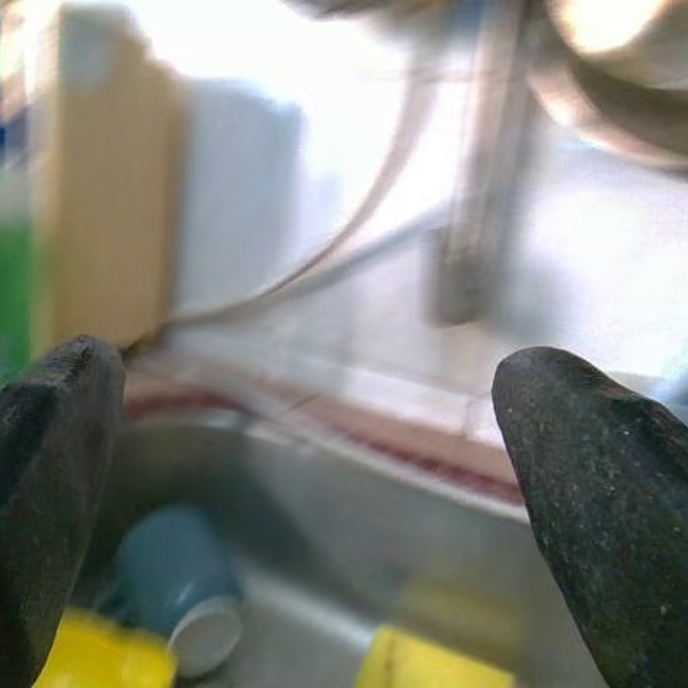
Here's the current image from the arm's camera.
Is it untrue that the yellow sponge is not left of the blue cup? no
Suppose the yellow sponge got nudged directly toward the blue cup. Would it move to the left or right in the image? left
